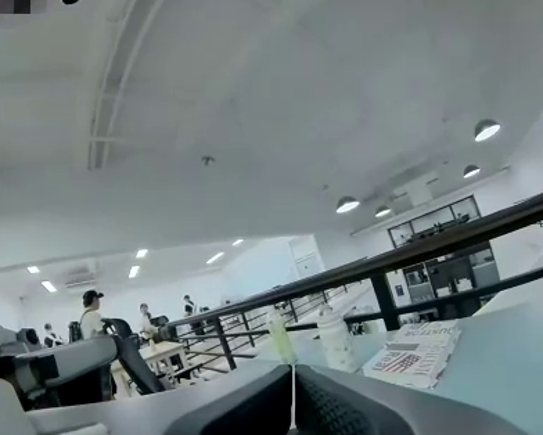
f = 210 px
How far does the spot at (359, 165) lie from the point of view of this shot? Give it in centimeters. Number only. 527.5
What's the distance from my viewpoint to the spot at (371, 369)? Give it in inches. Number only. 13.9
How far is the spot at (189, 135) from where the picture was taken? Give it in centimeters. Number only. 312.6
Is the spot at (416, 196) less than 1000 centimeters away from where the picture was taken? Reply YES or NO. YES
